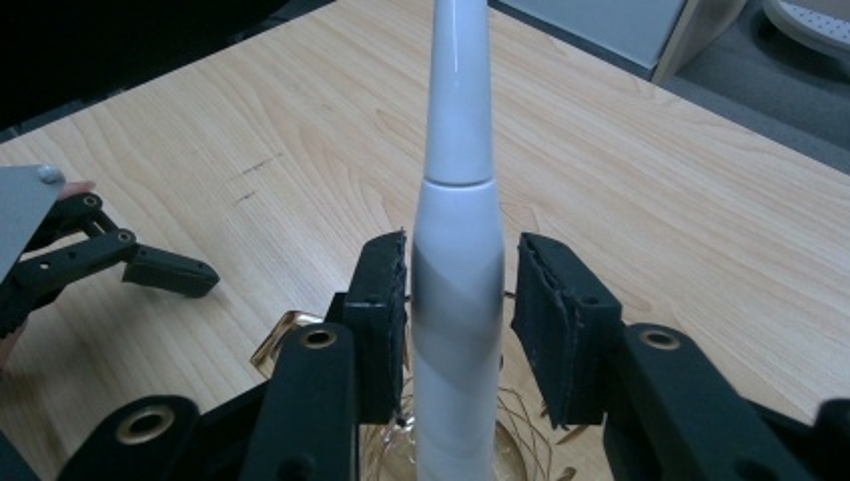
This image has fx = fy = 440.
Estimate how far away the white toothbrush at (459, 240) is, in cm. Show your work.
Physical span ≈ 1.8 cm
Edges: (413, 240), (502, 240)
Span in pixels = 502 - 413 = 89 px
Distance from the camera = focal length * physical span / span in pixels = 440 * 1.8 / 89 = 8.9 cm
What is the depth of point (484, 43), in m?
0.079
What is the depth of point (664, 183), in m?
0.286
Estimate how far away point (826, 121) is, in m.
1.180
